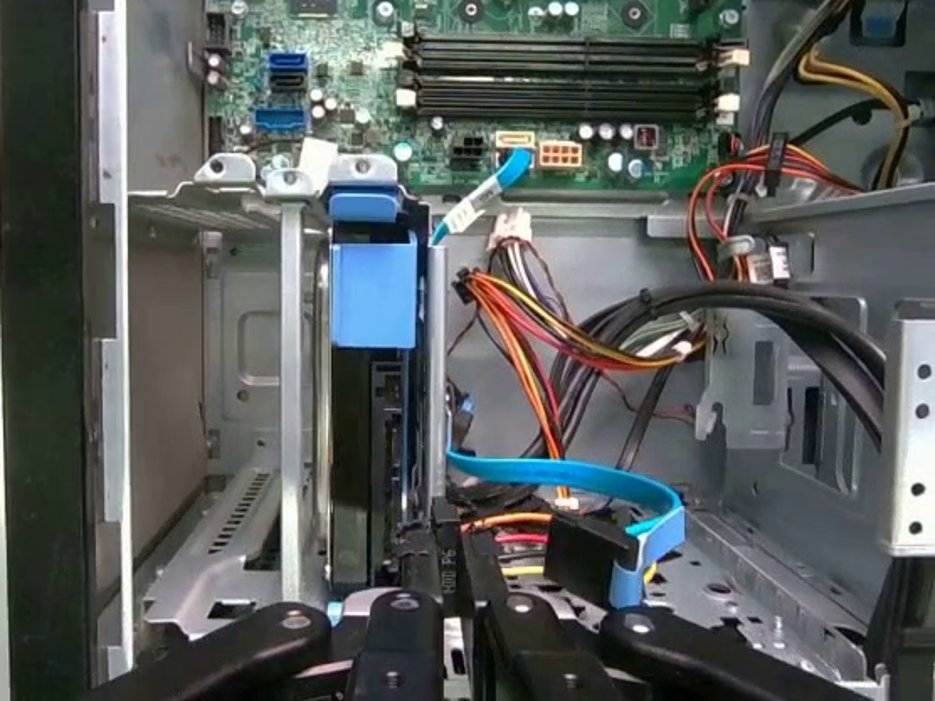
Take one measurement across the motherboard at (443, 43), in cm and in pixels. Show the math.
Real size ≈ 24.4 cm
Endpoints: (207, 43), (742, 43)
Size in pixels = 742 - 207 = 535 px
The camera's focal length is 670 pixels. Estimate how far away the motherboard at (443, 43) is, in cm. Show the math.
Distance = focal length × real size / size in pixels = 670 × 24.4 / 535 = 30.6 cm
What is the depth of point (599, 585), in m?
0.124
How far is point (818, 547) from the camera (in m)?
0.259
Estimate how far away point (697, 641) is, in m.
0.104
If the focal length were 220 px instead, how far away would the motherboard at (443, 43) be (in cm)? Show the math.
Distance = focal length × real size / size in pixels = 220 × 24.4 / 535 = 10.0 cm
